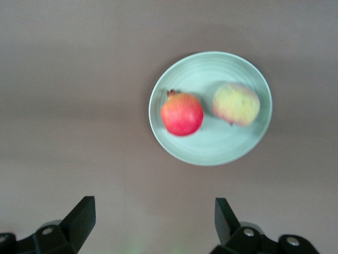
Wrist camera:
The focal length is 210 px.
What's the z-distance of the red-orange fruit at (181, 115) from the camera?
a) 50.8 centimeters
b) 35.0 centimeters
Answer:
b
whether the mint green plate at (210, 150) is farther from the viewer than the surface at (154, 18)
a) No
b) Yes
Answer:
b
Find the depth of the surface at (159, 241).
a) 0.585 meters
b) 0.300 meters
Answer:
a
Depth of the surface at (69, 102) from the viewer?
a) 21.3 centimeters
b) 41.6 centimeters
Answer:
b
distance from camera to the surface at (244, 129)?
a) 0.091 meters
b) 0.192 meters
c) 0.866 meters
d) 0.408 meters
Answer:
d
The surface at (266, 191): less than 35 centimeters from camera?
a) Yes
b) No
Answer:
b
